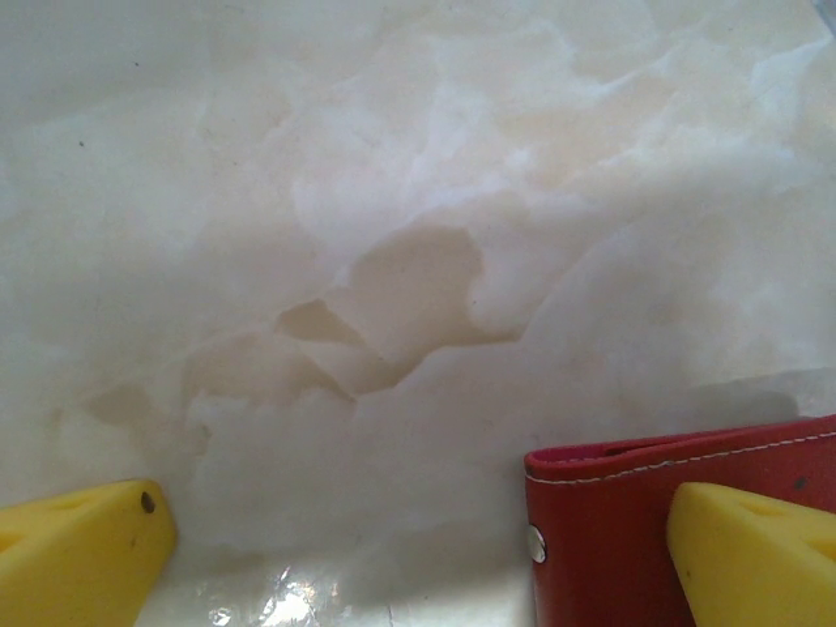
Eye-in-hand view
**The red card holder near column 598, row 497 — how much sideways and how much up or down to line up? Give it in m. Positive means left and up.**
[-0.034, +0.001]

